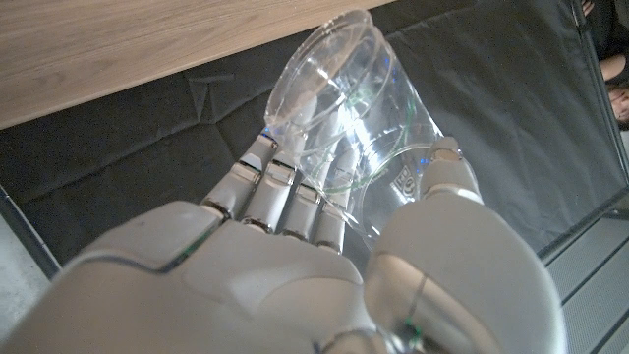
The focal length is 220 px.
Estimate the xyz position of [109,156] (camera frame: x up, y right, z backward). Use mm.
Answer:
(52, -422, -440)

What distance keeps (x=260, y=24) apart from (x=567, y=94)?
1.011 meters

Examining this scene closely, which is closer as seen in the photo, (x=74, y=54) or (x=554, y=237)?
(x=74, y=54)

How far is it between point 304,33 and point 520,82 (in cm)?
69.7

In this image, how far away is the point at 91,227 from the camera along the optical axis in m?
0.436

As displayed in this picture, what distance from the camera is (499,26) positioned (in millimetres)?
678

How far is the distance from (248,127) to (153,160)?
20.4cm

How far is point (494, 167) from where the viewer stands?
67.6 cm

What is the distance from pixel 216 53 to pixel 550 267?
3.791 ft

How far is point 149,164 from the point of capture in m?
0.458

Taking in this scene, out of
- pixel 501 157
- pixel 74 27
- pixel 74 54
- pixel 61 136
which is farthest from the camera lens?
pixel 501 157

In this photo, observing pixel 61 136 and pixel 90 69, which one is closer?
pixel 90 69

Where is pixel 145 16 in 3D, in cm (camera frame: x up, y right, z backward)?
(21.8, -24.1, -30.5)

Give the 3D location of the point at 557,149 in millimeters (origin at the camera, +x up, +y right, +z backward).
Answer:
(107, 802, -731)

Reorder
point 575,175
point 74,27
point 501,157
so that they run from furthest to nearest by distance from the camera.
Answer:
point 575,175, point 501,157, point 74,27

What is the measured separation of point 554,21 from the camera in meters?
0.729

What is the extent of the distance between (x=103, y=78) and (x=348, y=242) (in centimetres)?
57.3

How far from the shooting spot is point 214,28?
15.10 inches

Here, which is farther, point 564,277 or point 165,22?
point 564,277

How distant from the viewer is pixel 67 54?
30.4cm

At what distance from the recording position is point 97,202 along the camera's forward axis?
0.437m

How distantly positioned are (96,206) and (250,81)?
0.393 meters

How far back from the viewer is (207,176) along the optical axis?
19.08 inches
